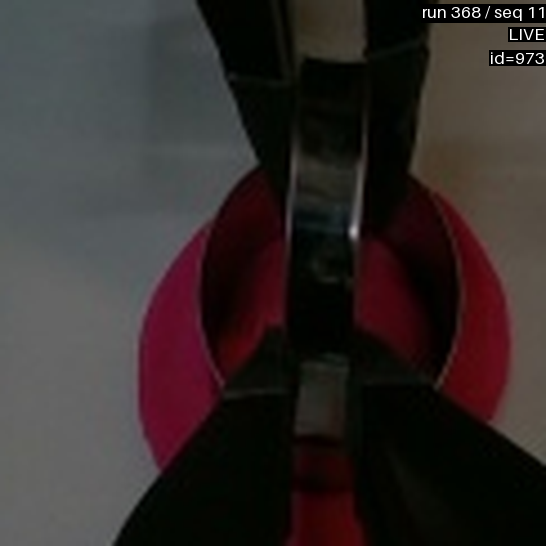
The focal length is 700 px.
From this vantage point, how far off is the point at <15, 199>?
180 mm
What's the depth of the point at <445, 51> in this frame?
185 mm
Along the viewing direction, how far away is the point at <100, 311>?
172 mm
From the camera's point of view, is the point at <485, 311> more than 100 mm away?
yes
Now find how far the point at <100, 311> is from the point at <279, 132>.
61 mm
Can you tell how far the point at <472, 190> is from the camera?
174 mm
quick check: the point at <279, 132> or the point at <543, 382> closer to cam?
the point at <279, 132>
